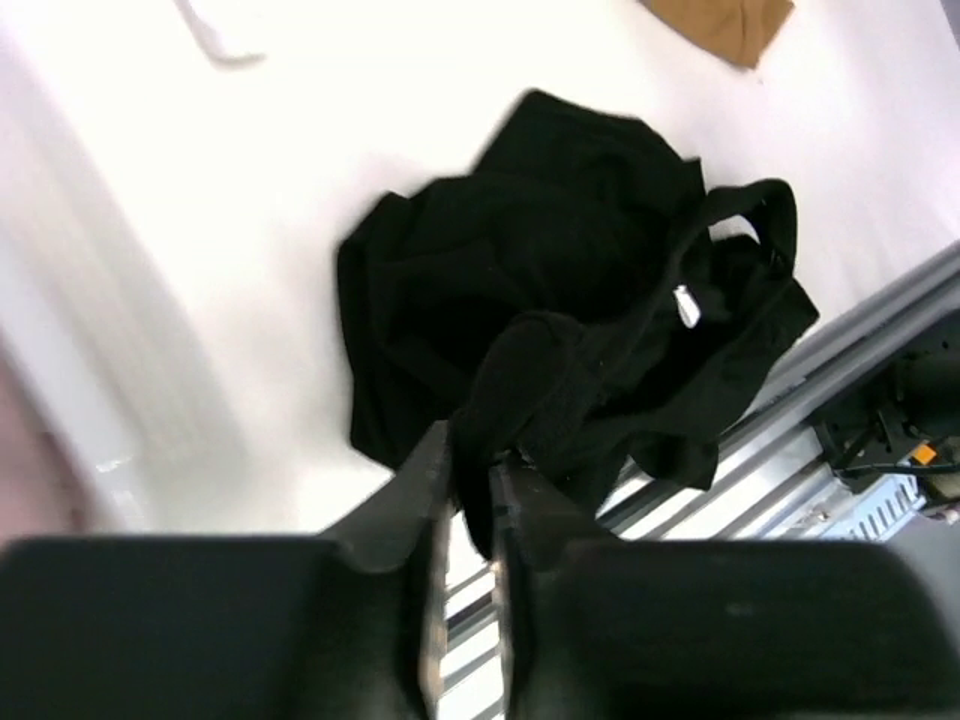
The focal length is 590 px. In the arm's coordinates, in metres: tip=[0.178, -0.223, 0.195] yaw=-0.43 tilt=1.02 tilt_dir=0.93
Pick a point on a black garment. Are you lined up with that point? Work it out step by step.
Black garment: pixel (507, 300)
Spot straight below the gripper: (371, 437)
Gap right in the image ≈ 0.066 m
Gap up in the image ≈ 0.073 m
Image right, in the arm's axes = (cos(yaw), sin(yaw)) = (cos(-0.43), sin(-0.43)) = (0.909, -0.417)
Image up, in the arm's axes = (-sin(yaw), cos(yaw)) = (0.417, 0.909)
Move = gap right × image right + gap up × image up = 0.066 × (0.909, -0.417) + 0.073 × (0.417, 0.909) = (0.090, 0.039) m
New position = tip + move = (0.178, -0.223) + (0.090, 0.039) = (0.268, -0.184) m
Length of the move = √(0.090² + 0.039²) = 0.098 m
Lined up (within 0.02 m)? 0.098 ≥ 0.02, so no
